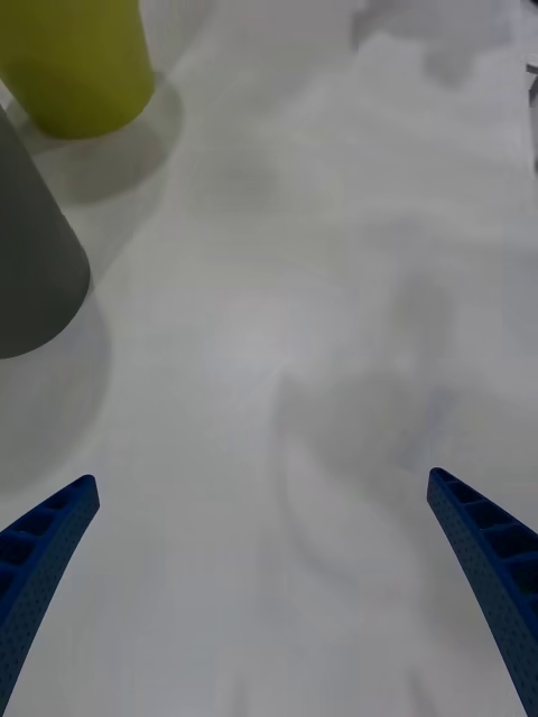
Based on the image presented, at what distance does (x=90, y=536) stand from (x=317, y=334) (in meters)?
0.251

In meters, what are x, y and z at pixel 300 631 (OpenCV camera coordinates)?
(0.024, 0.194, 0.313)

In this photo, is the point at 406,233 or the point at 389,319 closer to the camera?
the point at 389,319

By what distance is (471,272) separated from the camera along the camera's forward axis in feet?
1.323

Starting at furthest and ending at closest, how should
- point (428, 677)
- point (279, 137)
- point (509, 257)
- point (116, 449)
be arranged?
1. point (279, 137)
2. point (509, 257)
3. point (116, 449)
4. point (428, 677)

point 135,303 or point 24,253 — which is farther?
point 135,303

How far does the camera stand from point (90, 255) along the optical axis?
443mm

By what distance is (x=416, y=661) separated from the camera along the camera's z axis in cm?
30.0

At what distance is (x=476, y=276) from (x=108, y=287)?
348 millimetres

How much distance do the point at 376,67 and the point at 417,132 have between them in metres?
0.110

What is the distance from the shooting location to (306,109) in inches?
19.38

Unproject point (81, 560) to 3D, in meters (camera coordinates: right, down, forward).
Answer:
(-0.145, 0.156, 0.341)

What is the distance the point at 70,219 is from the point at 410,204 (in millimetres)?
352

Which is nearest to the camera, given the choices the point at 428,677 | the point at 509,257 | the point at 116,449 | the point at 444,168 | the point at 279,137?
the point at 428,677

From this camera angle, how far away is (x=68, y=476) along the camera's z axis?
0.365 m

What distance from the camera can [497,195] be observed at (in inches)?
16.99

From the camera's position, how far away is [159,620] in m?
0.322

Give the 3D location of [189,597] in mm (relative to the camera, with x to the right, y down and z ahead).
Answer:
(-58, 176, 326)

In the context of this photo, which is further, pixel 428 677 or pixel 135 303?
pixel 135 303

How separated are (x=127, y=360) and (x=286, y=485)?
0.181 meters

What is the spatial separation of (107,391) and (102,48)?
33.6 cm

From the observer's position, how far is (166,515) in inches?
13.70

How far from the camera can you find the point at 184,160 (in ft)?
1.572
